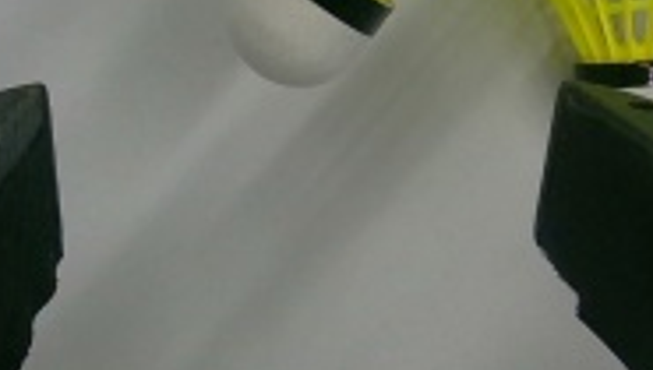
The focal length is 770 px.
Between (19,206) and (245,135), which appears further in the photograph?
(245,135)

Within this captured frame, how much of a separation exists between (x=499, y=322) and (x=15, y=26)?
0.467ft

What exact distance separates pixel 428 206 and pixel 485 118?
2.8 cm

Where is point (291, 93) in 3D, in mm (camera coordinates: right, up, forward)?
(-9, 23, 195)

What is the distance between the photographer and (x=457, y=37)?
0.205 metres

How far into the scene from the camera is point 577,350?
0.652 ft

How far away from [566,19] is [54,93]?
0.126 meters

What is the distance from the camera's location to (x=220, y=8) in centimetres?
19.5

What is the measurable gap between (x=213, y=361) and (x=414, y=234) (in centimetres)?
5.9

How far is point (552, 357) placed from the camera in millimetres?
197

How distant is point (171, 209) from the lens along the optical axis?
0.610ft

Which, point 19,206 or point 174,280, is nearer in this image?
point 19,206

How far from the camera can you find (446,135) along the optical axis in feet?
0.659

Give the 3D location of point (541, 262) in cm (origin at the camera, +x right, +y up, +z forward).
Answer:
(5.4, -1.9, 20.1)

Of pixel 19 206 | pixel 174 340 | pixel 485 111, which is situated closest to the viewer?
pixel 19 206

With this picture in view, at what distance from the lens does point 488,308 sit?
19.6 cm

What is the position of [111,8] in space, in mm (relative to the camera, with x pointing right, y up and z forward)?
(-55, 45, 190)

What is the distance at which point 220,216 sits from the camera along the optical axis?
0.188m

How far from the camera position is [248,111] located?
0.193 metres

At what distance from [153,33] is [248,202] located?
0.163 feet

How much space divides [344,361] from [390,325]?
0.014 metres

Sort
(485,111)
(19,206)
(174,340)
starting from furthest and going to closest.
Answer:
(485,111) → (174,340) → (19,206)
